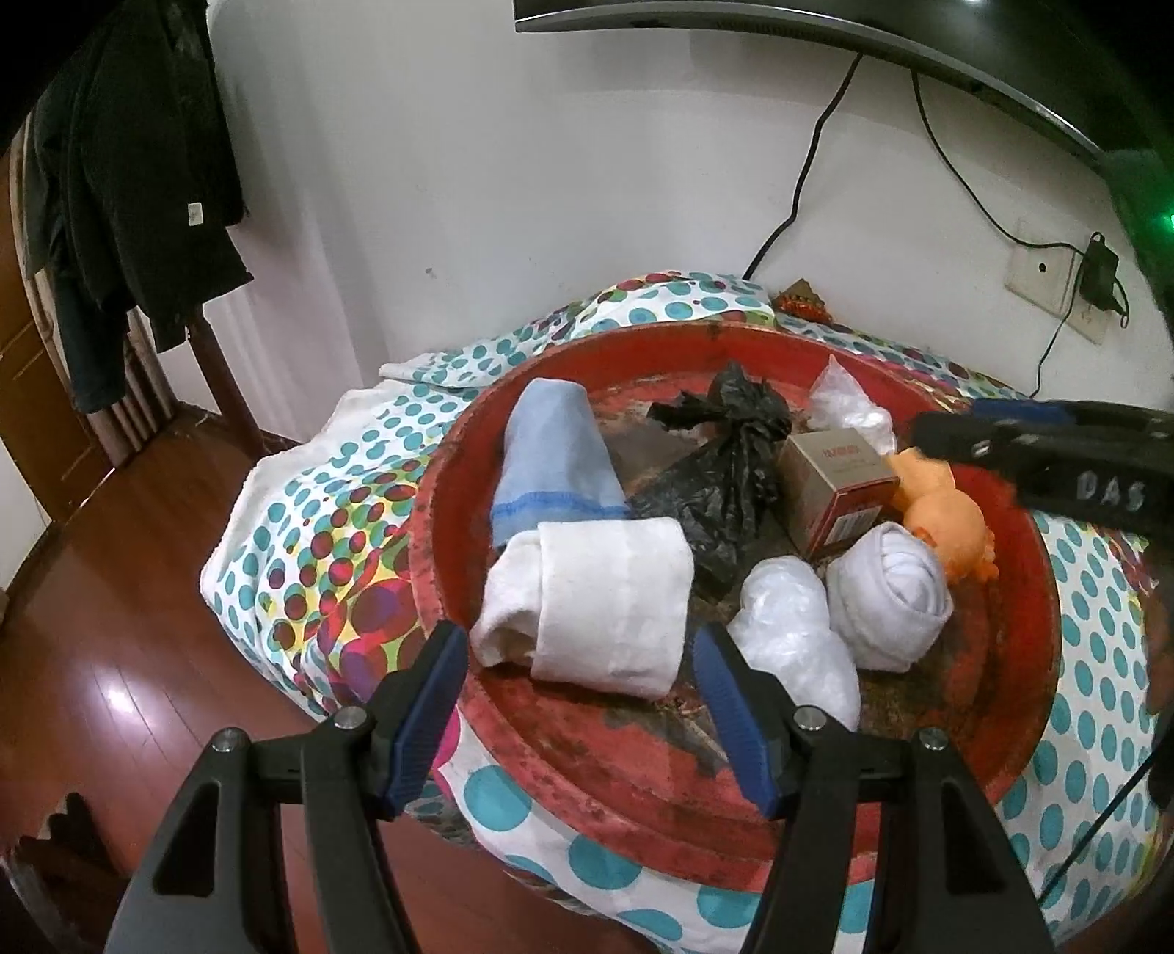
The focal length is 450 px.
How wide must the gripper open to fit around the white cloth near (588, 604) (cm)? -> approx. 6.3 cm
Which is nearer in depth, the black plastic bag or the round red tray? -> the round red tray
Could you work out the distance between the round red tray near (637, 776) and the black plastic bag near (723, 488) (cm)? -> approx. 12.5 cm
